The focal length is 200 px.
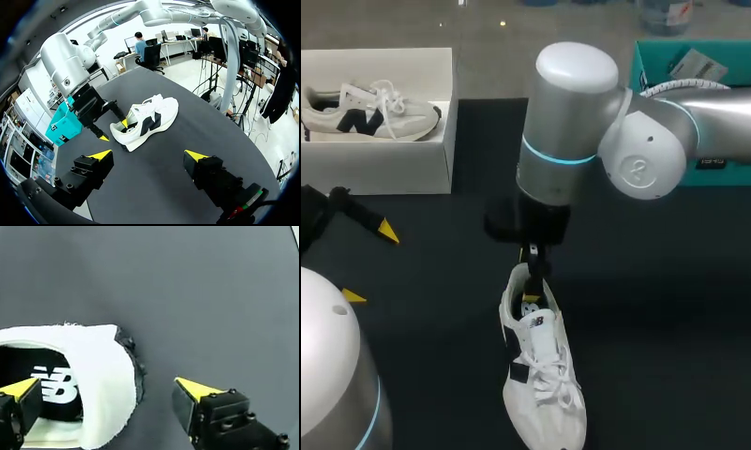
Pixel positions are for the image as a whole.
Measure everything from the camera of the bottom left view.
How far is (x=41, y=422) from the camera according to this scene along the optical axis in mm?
124

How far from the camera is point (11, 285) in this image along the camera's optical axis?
0.575ft

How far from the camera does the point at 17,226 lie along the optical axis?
17.7 cm

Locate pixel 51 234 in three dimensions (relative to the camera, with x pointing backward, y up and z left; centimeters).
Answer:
(-18.2, 11.9, 11.0)

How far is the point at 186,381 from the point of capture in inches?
4.51

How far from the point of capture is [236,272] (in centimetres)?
20.2

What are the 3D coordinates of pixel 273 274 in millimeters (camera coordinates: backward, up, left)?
(-208, 73, -166)

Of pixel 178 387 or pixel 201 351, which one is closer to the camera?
pixel 178 387

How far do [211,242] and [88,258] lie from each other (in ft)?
0.462

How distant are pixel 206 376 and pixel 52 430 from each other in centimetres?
14.9

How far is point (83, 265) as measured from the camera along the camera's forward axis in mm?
185

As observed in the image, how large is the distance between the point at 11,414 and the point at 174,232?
0.723 feet

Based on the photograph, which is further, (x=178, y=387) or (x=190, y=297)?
(x=190, y=297)

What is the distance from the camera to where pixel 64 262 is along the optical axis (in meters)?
0.183

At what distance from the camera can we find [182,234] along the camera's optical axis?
0.646 feet

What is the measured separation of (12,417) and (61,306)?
5.52 inches
